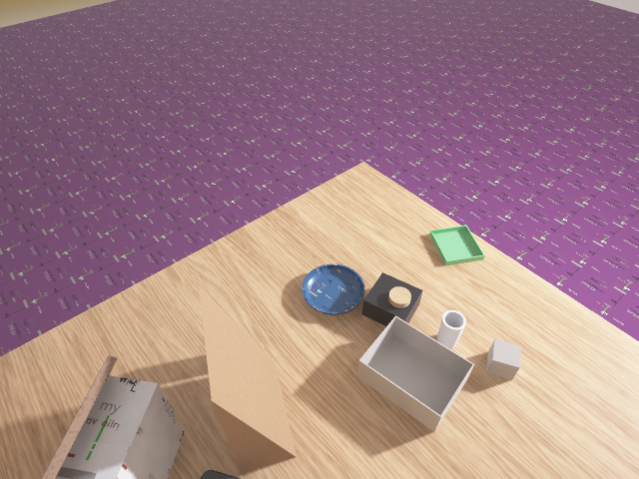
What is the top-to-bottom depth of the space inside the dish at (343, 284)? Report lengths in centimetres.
1.3 cm
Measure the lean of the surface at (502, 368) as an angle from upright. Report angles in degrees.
1°
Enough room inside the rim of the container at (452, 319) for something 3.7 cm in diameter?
Nope
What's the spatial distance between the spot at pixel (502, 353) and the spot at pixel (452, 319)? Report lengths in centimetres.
7.6 cm
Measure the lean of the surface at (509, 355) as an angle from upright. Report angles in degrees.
90°
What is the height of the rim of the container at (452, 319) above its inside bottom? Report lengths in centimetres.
4.6 cm
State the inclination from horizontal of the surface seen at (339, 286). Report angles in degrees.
0°
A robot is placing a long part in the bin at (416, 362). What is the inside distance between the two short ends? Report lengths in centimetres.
11.4 cm
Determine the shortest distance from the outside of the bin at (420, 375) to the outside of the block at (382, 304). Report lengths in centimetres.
0.6 cm
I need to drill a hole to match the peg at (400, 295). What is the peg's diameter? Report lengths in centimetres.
3.1 cm
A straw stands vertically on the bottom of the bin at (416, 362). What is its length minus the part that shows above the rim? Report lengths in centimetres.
4.2 cm
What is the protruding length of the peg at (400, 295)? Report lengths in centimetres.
1.0 cm
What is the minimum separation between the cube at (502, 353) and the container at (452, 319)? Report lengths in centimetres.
4.3 cm
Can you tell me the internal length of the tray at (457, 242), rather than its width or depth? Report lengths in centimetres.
7.1 cm
